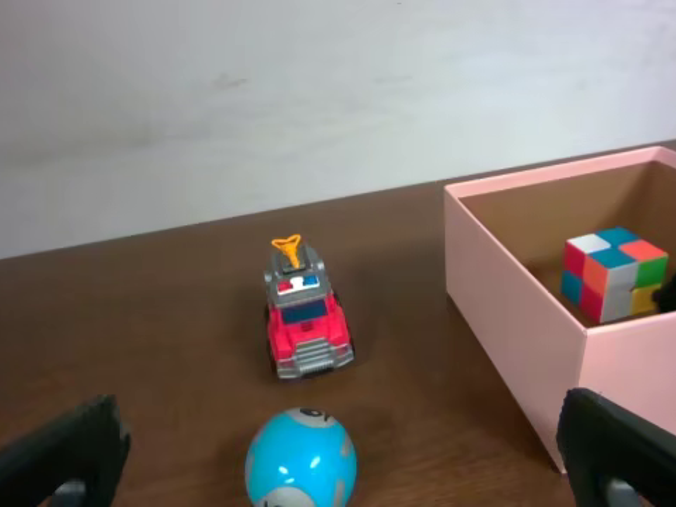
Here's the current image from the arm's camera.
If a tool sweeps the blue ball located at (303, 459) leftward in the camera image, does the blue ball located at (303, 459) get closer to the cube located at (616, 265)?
no
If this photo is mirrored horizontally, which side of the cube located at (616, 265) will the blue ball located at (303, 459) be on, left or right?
right
